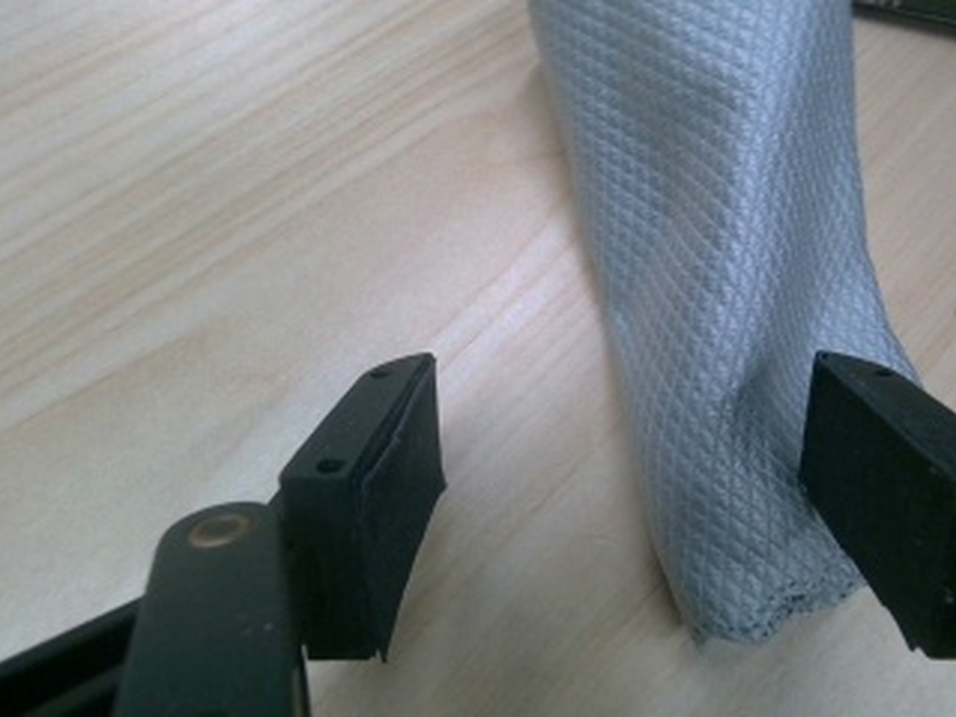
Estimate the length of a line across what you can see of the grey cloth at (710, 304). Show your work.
Real size ≈ 5.1 cm
Endpoints: (610, 328), (869, 268)
Size in the image = √((869 - 610)² + (328 - 268)²) = 266 px
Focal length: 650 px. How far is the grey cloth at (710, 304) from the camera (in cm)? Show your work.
Distance = focal length × real size / size in the image = 650 × 5.1 / 266 = 12.5 cm
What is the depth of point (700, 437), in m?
0.104
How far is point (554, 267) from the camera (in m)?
0.139
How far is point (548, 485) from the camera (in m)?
0.124
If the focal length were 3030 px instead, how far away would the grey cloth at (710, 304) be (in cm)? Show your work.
Distance = focal length × real size / size in the image = 3030 × 5.1 / 266 = 58.1 cm
